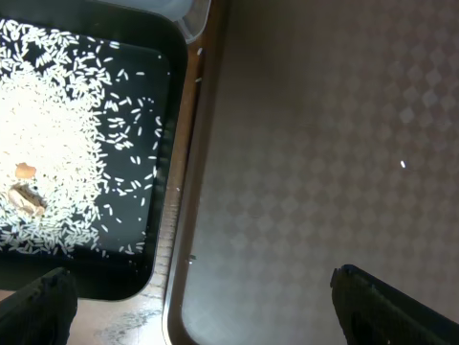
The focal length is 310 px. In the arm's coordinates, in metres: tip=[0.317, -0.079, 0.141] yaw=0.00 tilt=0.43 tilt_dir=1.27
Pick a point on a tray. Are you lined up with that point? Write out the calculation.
Tray: pixel (111, 272)
Spot straight below the gripper: (175, 207)
Gap right in the picture ≈ -0.048 m
Gap up in the picture ≈ -0.049 m
Picture right, in the arm's axes = (cos(yaw), sin(yaw)) = (cos(0.00), sin(0.00)) = (1.000, 0.000)
Picture up, in the arm's axes = (-sin(yaw), cos(yaw)) = (0.000, 1.000)
Move = gap right × picture right + gap up × picture up = -0.048 × (1.000, 0.000) + (-0.049) × (0.000, 1.000) = (-0.048, -0.049) m
Goal = tip + move = (0.317, -0.079) + (-0.048, -0.049) = (0.269, -0.128) m
Length of the move = √((-0.048)² + (-0.049)²) = 0.069 m
Lined up (within 0.02 m)? 0.069 ≥ 0.02, so no
